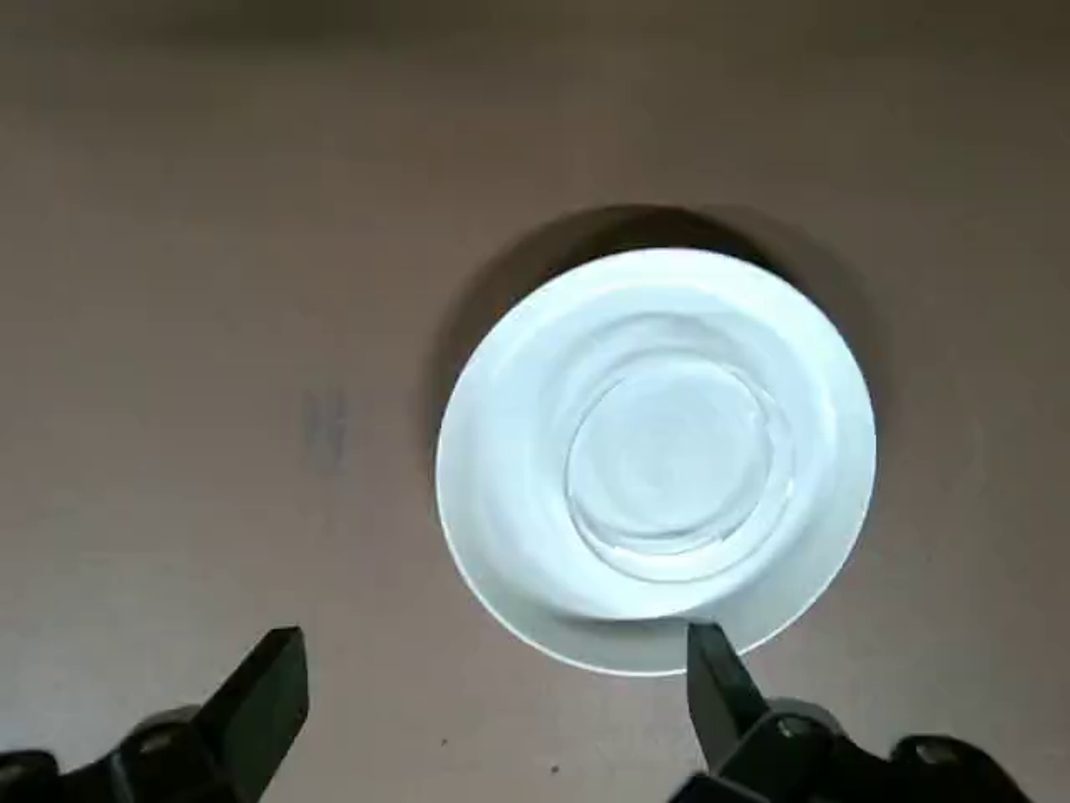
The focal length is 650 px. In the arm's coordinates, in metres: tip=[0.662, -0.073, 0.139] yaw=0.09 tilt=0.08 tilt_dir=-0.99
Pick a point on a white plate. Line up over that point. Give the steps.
White plate: pixel (656, 467)
Going straight down, the gripper lands at: (506, 478)
Offset right in the picture: about 0.065 m
Offset up in the picture: about 0.002 m
Picture right, in the arm's axes = (cos(yaw), sin(yaw)) = (cos(0.09), sin(0.09)) = (0.996, 0.090)
Picture up, in the arm's axes = (-sin(yaw), cos(yaw)) = (-0.090, 0.996)
Move = offset right * picture right + offset up * picture up = 0.065 * (0.996, 0.090) + 0.002 * (-0.090, 0.996) = (0.065, 0.008) m
New position = tip + move = (0.662, -0.073) + (0.065, 0.008) = (0.727, -0.065) m
Length of the move = sqrt(0.065^2 + 0.008^2) = 0.065 m
Lined up to begin with (within 0.02 m)? 0.065 >= 0.02, so no
